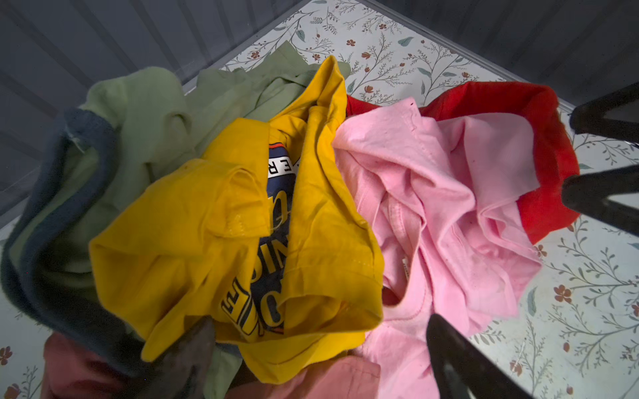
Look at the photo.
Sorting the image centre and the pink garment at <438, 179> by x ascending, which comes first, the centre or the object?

The centre

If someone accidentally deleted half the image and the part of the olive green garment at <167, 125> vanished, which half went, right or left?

Left

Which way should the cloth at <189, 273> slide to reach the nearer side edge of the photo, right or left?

Left

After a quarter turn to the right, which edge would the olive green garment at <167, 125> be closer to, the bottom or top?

Top

